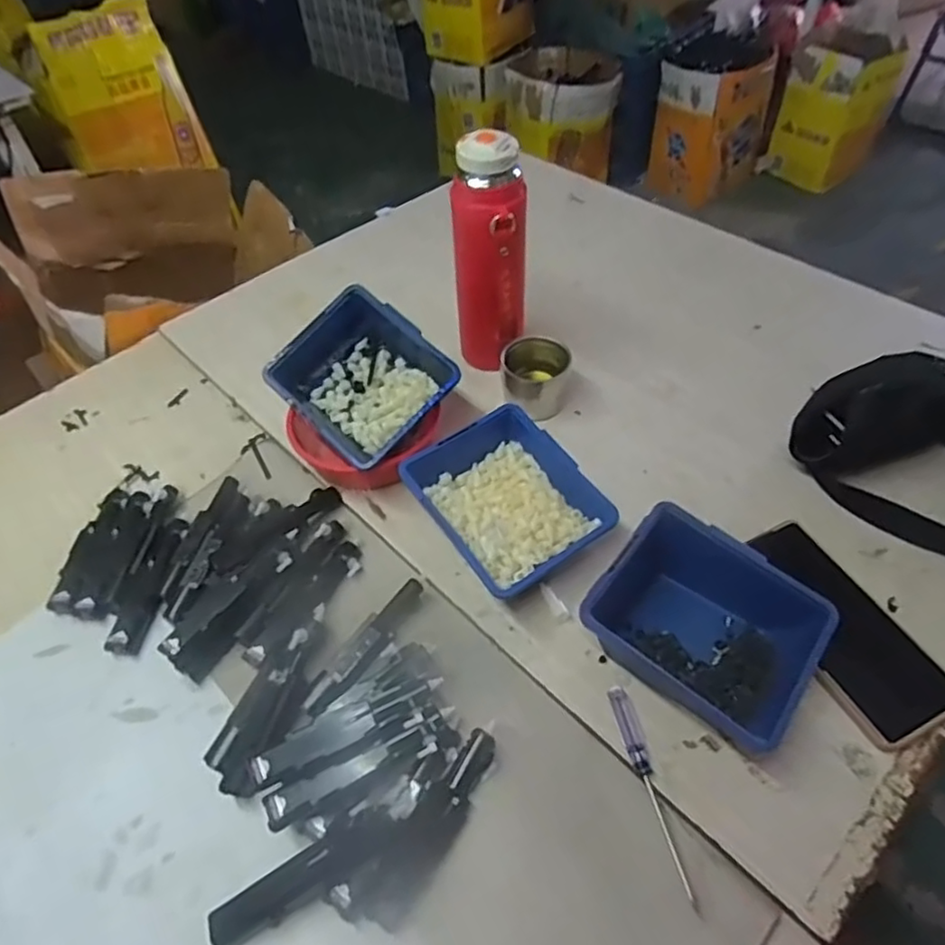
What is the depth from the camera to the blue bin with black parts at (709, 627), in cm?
45.5
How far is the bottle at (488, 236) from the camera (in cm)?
61.0
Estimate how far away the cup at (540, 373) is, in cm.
63.6
